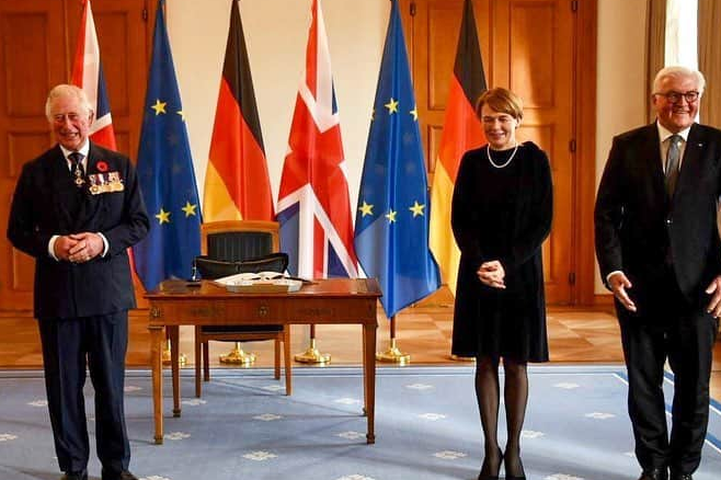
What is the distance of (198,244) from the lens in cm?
646

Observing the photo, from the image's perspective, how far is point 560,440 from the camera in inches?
183

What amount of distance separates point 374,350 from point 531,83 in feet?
14.3

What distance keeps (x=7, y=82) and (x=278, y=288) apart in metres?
4.65

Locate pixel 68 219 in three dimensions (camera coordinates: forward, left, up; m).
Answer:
(3.79, 1.08, 0.08)

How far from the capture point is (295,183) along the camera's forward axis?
6466mm

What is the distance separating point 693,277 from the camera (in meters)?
3.70

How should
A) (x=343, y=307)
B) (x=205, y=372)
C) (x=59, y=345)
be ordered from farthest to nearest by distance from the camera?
1. (x=205, y=372)
2. (x=343, y=307)
3. (x=59, y=345)

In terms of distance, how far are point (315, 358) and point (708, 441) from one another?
2.52 meters

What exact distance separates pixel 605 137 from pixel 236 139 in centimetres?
331

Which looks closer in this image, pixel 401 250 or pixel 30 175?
pixel 30 175

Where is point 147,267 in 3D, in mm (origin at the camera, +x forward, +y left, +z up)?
(6436, 1340, -176)

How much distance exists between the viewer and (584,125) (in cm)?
836

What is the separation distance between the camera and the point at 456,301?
4001 mm

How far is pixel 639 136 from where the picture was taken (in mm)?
3833

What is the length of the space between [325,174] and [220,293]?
2.08 metres

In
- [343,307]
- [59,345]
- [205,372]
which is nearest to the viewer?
[59,345]

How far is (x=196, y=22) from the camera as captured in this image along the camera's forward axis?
8.19m

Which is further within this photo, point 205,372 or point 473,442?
point 205,372

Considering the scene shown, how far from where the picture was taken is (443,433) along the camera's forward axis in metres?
4.77

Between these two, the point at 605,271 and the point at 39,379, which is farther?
the point at 39,379

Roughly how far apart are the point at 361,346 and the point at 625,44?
3414mm

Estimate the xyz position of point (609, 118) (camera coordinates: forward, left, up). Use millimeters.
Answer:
(8369, -2005, 976)
